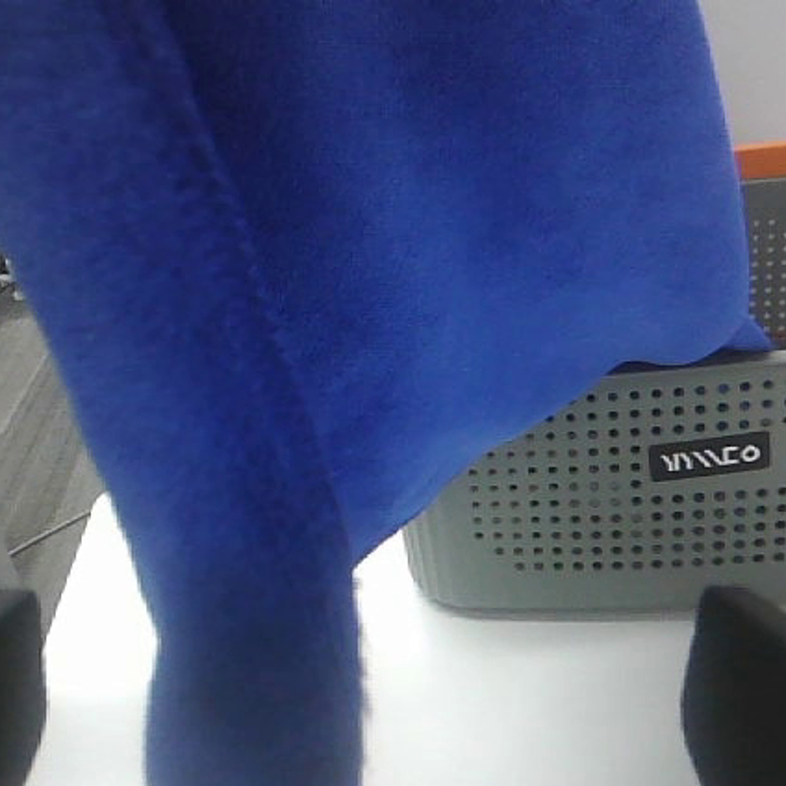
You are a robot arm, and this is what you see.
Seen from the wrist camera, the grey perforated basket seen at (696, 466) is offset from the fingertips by 5.9 inches to the right.
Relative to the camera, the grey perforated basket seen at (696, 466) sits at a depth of 16.0 inches.
